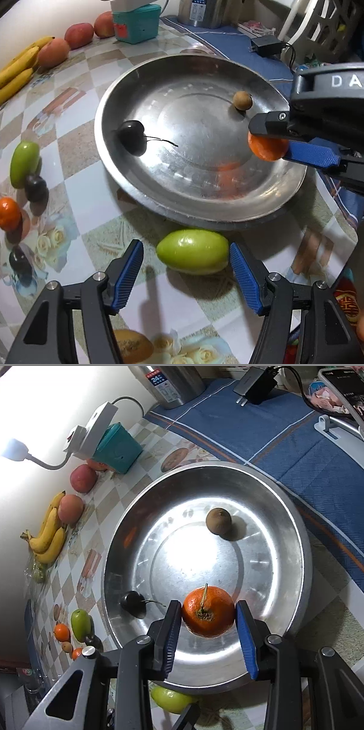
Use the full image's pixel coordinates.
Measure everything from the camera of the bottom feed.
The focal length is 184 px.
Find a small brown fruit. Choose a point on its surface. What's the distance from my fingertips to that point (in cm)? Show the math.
Where the fingertips would meet: at (207, 609), depth ≈ 12.9 cm
Small brown fruit: at (218, 520), depth ≈ 17.0 cm
Forward = object depth − fingertip depth = 17.0 − 12.9 = 4.1 cm
Right of the fingertips ≈ 1.0 cm
Down from the fingertips ≈ -7.2 cm
Straight-line distance = √(forward² + right² + down²) = √(4.1² + 1.0² + (-7.2)²) = 8.3 cm
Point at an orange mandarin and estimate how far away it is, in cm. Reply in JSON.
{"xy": [208, 611], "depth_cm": 11.3}
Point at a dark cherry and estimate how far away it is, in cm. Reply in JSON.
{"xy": [130, 601], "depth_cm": 20.2}
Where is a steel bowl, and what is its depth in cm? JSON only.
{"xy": [293, 519], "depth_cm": 12.8}
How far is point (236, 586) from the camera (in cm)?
17.0
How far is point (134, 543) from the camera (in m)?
0.232
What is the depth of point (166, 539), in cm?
22.0
